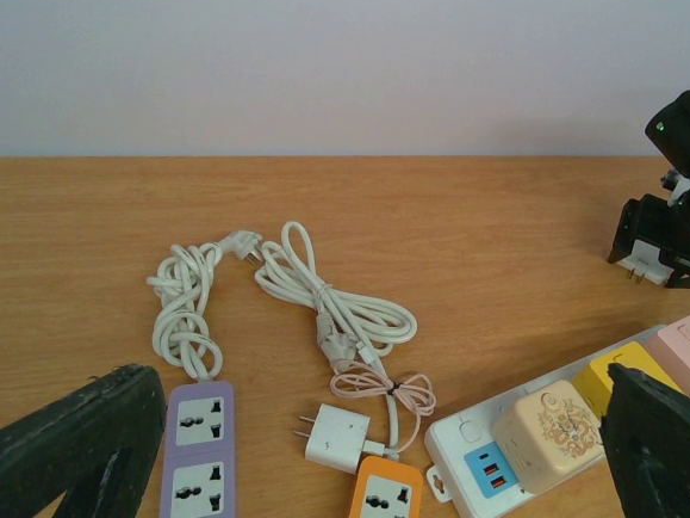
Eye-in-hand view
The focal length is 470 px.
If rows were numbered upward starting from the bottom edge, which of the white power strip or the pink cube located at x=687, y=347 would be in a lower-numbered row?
the white power strip
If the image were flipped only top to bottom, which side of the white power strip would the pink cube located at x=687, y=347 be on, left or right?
right
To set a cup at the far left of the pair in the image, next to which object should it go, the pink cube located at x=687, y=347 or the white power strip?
the white power strip
